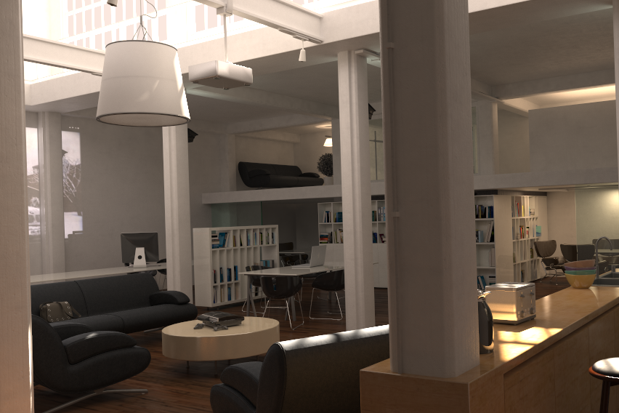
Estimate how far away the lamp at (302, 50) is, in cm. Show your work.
Edges: (302, 39), (302, 61)
True span ≈ 36.2 cm
Span in the image = 61 − 39 = 22 px
Focal length ≈ 640 px
Depth = focal length × true span / span in the image = 640 × 36.2 / 22 = 1053.1 cm
